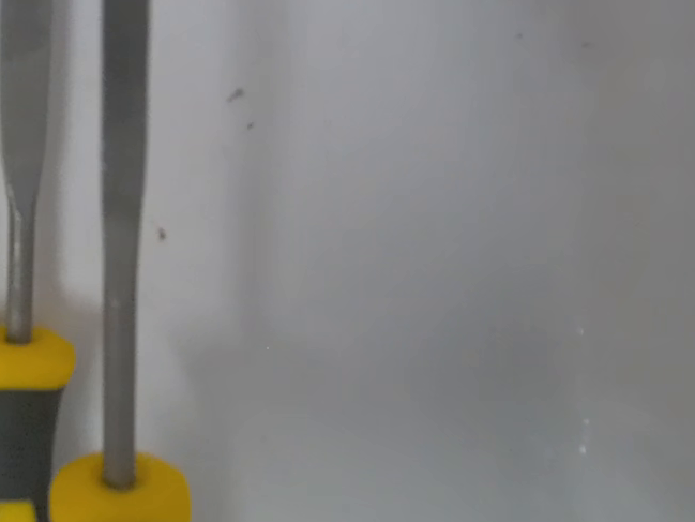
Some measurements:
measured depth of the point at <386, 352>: 12.5 cm
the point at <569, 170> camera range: 12.3 cm
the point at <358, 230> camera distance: 11.6 cm
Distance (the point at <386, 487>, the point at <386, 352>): 2.4 cm
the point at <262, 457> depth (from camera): 12.5 cm
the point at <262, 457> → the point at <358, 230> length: 3.9 cm
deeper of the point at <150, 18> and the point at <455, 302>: The point at <455, 302>
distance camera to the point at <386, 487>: 13.5 cm
